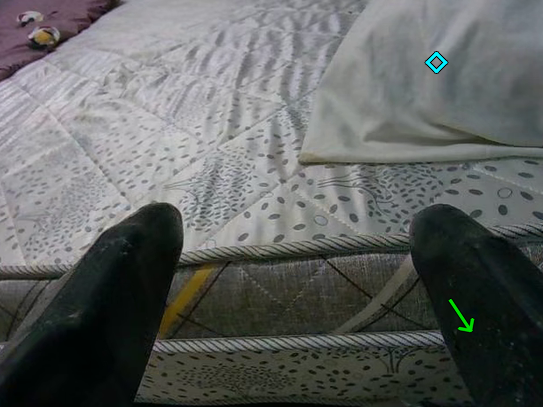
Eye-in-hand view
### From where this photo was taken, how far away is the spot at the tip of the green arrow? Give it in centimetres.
Approximately 7.1 cm.

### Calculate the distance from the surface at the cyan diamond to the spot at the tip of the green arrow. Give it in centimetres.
Approximately 24.1 cm.

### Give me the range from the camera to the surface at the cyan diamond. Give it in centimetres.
Approximately 26.0 cm.

